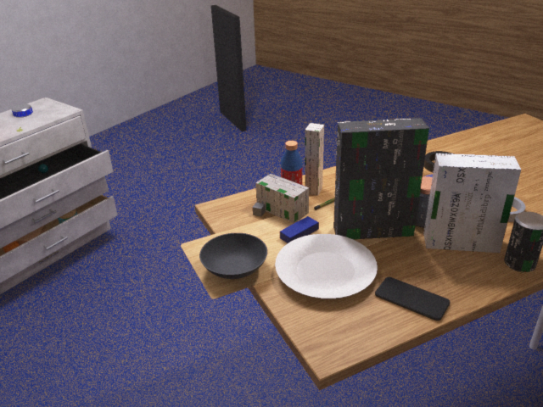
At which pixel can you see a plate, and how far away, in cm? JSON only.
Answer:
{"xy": [326, 265], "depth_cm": 118.1}

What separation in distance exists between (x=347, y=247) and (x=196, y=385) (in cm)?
100.9

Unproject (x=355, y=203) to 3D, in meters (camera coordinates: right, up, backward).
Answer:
(0.195, -0.001, -1.212)

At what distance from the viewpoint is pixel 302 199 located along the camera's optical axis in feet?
4.340

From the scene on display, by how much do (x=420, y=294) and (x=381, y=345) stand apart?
16.4 centimetres

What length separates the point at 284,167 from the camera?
136.4 cm

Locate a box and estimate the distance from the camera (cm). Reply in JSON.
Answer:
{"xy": [282, 197], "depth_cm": 131.6}

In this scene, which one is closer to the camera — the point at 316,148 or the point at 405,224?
the point at 405,224

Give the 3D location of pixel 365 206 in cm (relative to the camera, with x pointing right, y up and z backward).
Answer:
(21.7, -0.7, -121.8)

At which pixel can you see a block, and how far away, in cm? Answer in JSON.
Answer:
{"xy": [299, 230], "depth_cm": 126.8}

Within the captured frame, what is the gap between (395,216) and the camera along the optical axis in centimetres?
123.8

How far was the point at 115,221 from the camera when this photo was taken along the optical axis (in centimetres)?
284.9

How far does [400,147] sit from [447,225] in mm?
212

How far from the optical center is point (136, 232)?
2.756 metres

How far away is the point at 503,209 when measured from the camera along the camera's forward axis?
1.146 m

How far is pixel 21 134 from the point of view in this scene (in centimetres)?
222.8

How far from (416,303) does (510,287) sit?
216 mm

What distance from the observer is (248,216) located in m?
1.367

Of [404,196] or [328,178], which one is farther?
[328,178]

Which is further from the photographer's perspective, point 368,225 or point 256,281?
point 368,225
